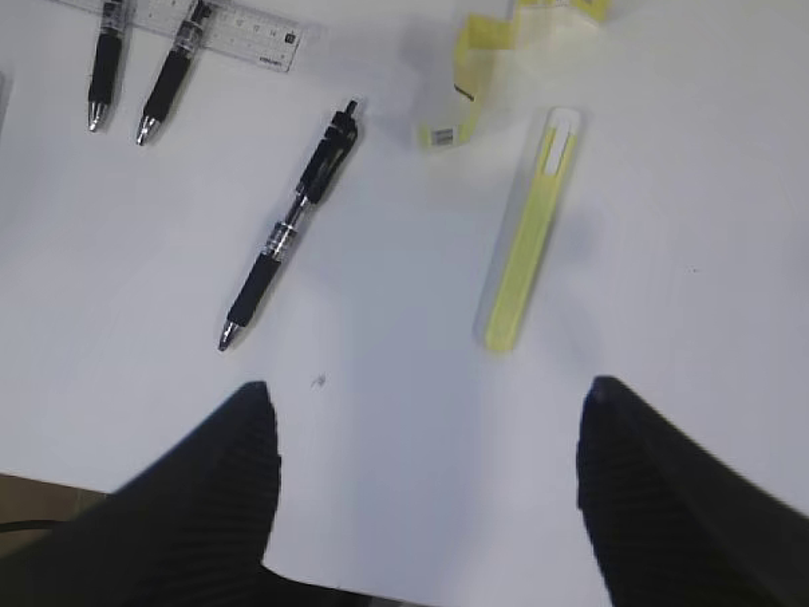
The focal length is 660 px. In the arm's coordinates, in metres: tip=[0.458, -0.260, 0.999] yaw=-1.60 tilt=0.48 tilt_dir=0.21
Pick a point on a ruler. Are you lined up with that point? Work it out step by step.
Ruler: at (261, 38)
Spot straight below the gripper: (467, 325)
Gap right in the image ≈ -0.110 m
Gap up in the image ≈ 0.154 m
Image right, in the arm's axes = (cos(yaw), sin(yaw)) = (cos(-1.60), sin(-1.60)) = (-0.029, -1.000)
Image up, in the arm's axes = (-sin(yaw), cos(yaw)) = (1.000, -0.029)
Move = gap right × image right + gap up × image up = -0.110 × (-0.029, -1.000) + 0.154 × (1.000, -0.029) = (0.157, 0.106) m
New position = tip + move = (0.458, -0.260) + (0.157, 0.106) = (0.615, -0.154) m
Distance to move = √(0.157² + 0.106²) = 0.189 m
Lined up (within 0.02 m)? 0.189 ≥ 0.02, so no
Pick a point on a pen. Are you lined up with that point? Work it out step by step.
Pen: at (342, 134)
Spot straight below the gripper: (467, 325)
Gap right in the image ≈ -0.065 m
Gap up in the image ≈ 0.099 m
Image right, in the arm's axes = (cos(yaw), sin(yaw)) = (cos(-1.60), sin(-1.60)) = (-0.029, -1.000)
Image up, in the arm's axes = (-sin(yaw), cos(yaw)) = (1.000, -0.029)
Move = gap right × image right + gap up × image up = -0.065 × (-0.029, -1.000) + 0.099 × (1.000, -0.029) = (0.101, 0.062) m
New position = tip + move = (0.458, -0.260) + (0.101, 0.062) = (0.559, -0.198) m
Distance to move = √(0.101² + 0.062²) = 0.119 m
Lined up (within 0.02 m)? 0.119 ≥ 0.02, so no
